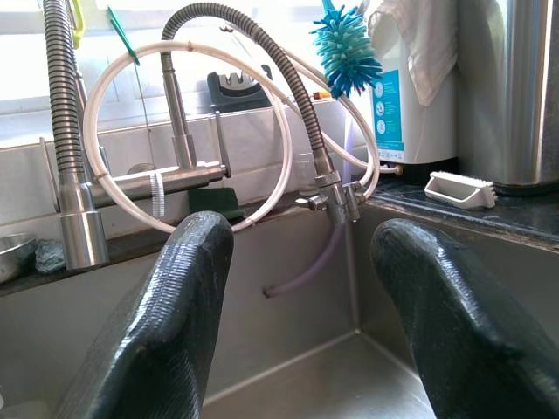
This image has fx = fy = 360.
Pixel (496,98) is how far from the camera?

Approximately 36.0 cm.

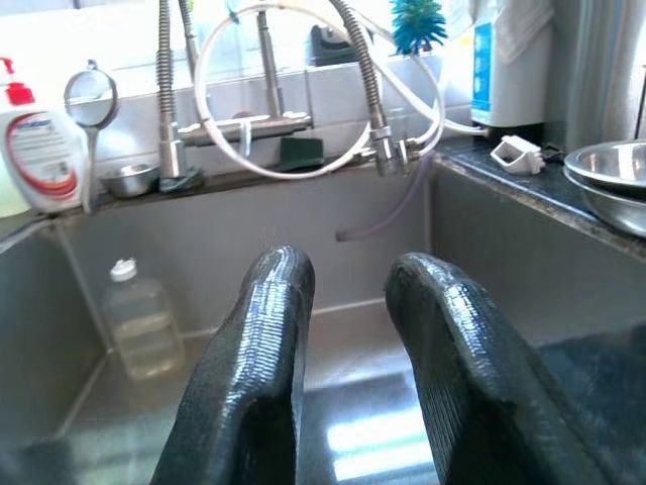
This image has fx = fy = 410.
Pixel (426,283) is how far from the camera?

Approximately 8.0 cm.

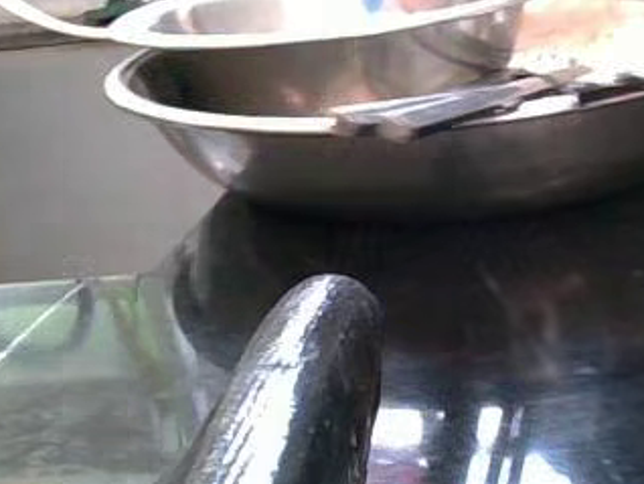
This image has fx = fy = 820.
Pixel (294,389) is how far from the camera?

Approximately 7.2 cm.

